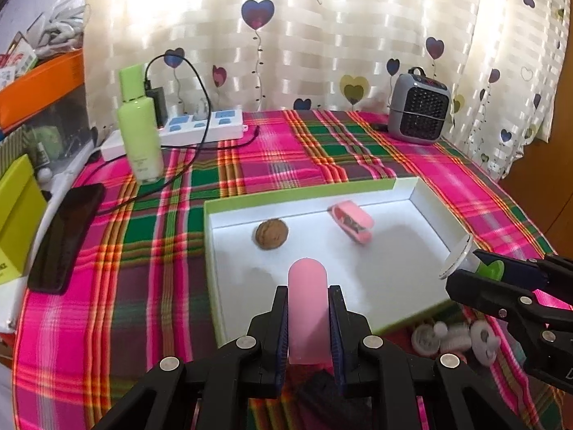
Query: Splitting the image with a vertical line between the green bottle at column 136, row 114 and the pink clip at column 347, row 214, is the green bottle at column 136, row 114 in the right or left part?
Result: Left
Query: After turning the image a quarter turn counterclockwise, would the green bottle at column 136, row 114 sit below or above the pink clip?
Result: Below
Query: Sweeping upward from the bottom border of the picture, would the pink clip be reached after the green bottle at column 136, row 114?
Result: No
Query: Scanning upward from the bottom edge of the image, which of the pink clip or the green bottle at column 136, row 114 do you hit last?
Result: The green bottle
